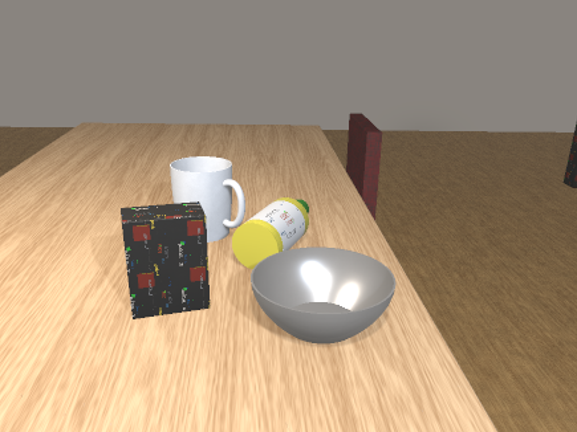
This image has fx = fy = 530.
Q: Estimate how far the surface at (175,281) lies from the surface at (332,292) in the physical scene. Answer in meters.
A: 0.18
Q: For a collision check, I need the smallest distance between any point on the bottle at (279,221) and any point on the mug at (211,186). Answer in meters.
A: 0.02
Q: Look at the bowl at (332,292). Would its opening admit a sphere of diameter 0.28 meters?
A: No
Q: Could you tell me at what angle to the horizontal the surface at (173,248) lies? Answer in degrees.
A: 90
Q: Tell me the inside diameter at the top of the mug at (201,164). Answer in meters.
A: 0.08
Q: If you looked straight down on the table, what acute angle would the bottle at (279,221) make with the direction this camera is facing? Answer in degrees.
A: 22
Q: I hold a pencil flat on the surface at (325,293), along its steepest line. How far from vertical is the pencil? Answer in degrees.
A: 45
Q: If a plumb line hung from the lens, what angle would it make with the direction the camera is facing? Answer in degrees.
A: 69
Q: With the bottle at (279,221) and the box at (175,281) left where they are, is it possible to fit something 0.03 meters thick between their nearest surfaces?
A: Yes
